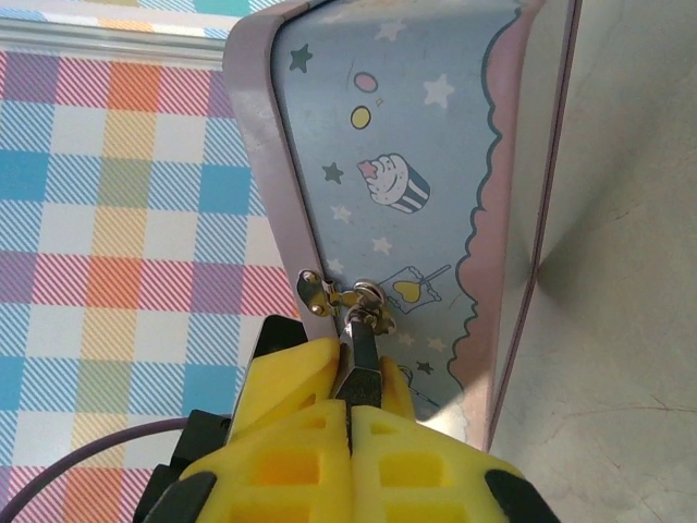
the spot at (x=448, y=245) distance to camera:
5 in
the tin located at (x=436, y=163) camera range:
4 in
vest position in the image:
No vest visible
